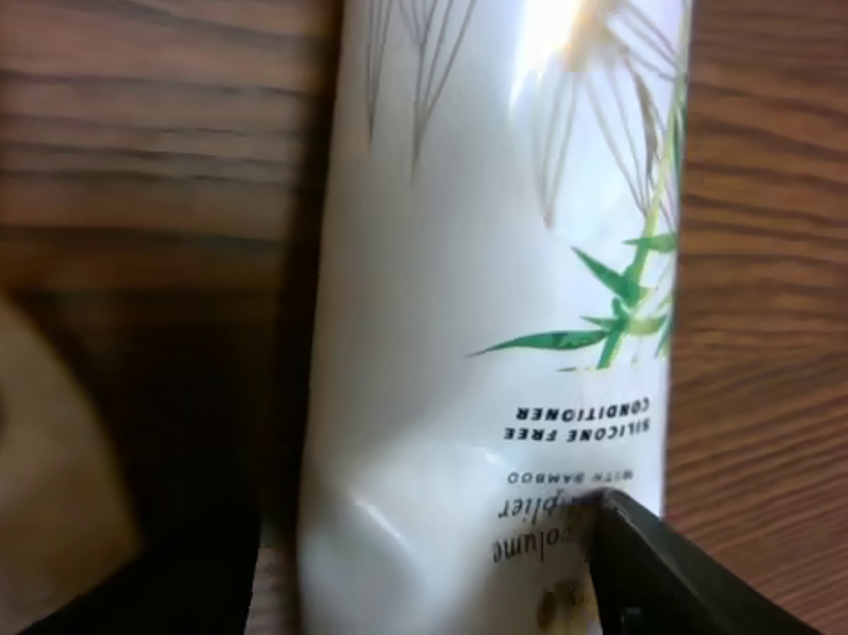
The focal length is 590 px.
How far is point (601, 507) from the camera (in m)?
0.09
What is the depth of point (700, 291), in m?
0.14
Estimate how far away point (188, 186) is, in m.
0.10
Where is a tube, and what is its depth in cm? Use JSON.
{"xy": [480, 257], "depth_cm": 7.5}
